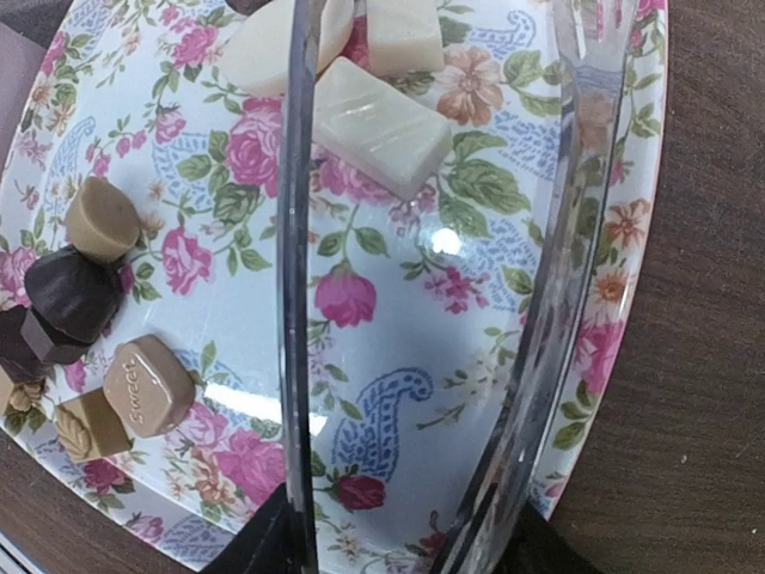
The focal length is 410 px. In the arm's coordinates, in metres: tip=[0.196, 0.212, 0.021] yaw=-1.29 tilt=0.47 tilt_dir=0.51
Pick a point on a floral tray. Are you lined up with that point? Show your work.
Floral tray: pixel (421, 284)
Where the gripper would land: (398, 486)
Offset right in the picture ≈ 0.007 m
Offset up in the picture ≈ 0.054 m
Picture right, in the arm's axes = (cos(yaw), sin(yaw)) = (cos(-1.29), sin(-1.29)) = (0.277, -0.961)
Picture up, in the arm's axes = (-sin(yaw), cos(yaw)) = (0.961, 0.277)
Move = offset right × picture right + offset up × picture up = 0.007 × (0.277, -0.961) + 0.054 × (0.961, 0.277) = (0.054, 0.008) m
Target = tip + move = (0.196, 0.212) + (0.054, 0.008) = (0.250, 0.220) m
Distance to move = √(0.054² + 0.008²) = 0.055 m
Lined up (within 0.02 m)? 0.055 ≥ 0.02, so no
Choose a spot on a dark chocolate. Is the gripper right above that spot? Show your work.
Dark chocolate: pixel (75, 293)
Where the gripper would land: (398, 486)
Offset right in the picture ≈ -0.086 m
Offset up in the picture ≈ 0.053 m
Picture right, in the arm's axes = (cos(yaw), sin(yaw)) = (cos(-1.29), sin(-1.29)) = (0.277, -0.961)
Picture up, in the arm's axes = (-sin(yaw), cos(yaw)) = (0.961, 0.277)
Move = offset right × picture right + offset up × picture up = -0.086 × (0.277, -0.961) + 0.053 × (0.961, 0.277) = (0.027, 0.097) m
Target = tip + move = (0.196, 0.212) + (0.027, 0.097) = (0.223, 0.309) m
Distance to move = √(0.027² + 0.097²) = 0.101 m
Lined up (within 0.02 m)? 0.101 ≥ 0.02, so no
